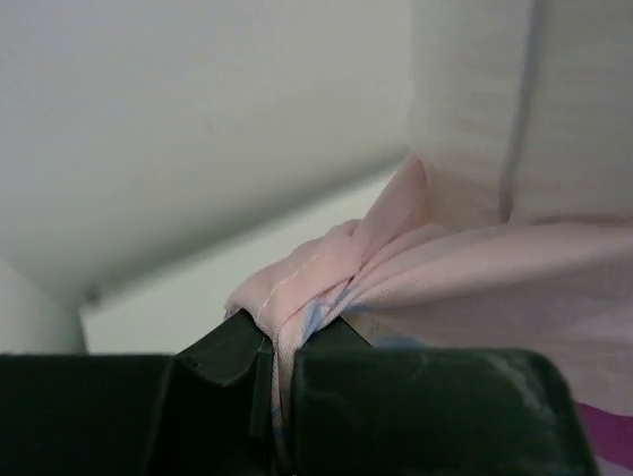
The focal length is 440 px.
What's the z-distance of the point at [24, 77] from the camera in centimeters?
49.3
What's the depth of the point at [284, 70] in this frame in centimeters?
62.0
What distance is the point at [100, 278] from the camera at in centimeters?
76.4
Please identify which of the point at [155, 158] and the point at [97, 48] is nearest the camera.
point at [97, 48]
